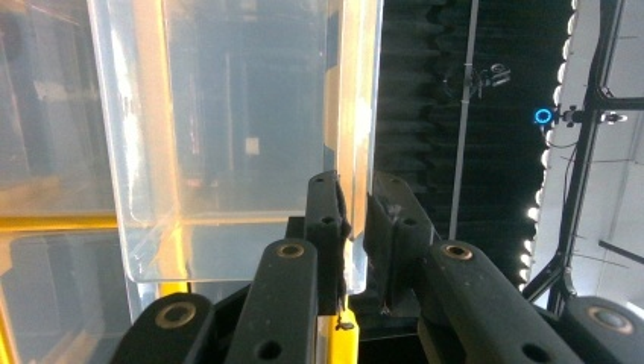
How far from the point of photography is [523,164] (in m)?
2.458

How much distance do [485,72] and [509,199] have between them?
98.9 cm

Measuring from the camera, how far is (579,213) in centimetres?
135.6

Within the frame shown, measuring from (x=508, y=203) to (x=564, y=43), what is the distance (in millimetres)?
1226

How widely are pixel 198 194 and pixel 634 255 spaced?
363.9 centimetres

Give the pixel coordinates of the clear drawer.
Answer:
(228, 114)

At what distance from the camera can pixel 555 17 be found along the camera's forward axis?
7.538 feet

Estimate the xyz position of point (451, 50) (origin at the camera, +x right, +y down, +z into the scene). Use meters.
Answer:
(0.868, -0.873, 2.170)

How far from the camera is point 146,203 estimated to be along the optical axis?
6.12 inches

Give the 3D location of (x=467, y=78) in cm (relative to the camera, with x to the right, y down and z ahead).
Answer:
(97.4, -69.6, 218.3)

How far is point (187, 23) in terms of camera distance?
0.142m

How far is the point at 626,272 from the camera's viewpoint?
2.690 metres

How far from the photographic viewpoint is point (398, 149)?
7.422 ft

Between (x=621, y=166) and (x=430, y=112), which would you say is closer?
(x=430, y=112)

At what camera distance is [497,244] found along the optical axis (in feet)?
8.380

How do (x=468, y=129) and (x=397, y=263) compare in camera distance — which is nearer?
(x=397, y=263)

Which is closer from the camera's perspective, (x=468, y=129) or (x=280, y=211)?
(x=280, y=211)

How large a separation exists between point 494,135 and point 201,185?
8.408 feet
